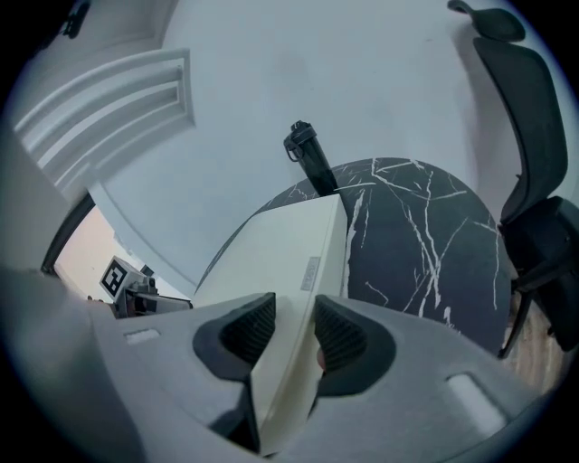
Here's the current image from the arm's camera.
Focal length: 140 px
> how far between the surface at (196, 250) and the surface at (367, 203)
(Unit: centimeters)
124.6
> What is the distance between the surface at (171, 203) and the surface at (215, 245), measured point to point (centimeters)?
53.0
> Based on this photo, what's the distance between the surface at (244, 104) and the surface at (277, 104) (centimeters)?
26.3
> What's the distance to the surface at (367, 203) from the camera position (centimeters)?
26.7
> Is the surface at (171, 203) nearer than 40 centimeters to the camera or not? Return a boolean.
false
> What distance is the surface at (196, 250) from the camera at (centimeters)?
102.0
